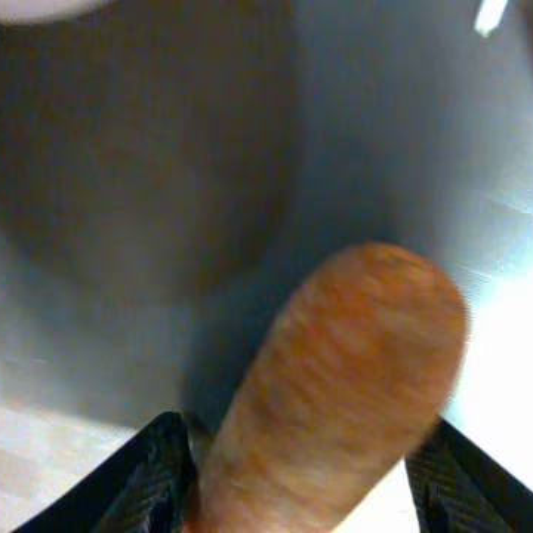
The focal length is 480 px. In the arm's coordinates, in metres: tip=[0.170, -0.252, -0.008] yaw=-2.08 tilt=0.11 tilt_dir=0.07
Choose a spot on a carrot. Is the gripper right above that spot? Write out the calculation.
Carrot: at (347, 384)
Going straight down, the gripper lands at: (288, 437)
Error right in the image ≈ 0.010 m
Error up in the image ≈ 0.024 m
Image right, in the arm's axes = (cos(yaw), sin(yaw)) = (cos(-2.08), sin(-2.08)) = (-0.487, -0.873)
Image up, in the arm's axes = (-sin(yaw), cos(yaw)) = (0.873, -0.487)
Move = error right * image right + error up * image up = 0.010 * (-0.487, -0.873) + 0.024 * (0.873, -0.487) = (0.016, -0.020) m
Goal = tip + move = (0.170, -0.252) + (0.016, -0.020) = (0.186, -0.272) m
Distance to move = sqrt(0.016^2 + (-0.020)^2) = 0.026 m
Lined up (within 0.02 m)? 0.026 >= 0.02, so no
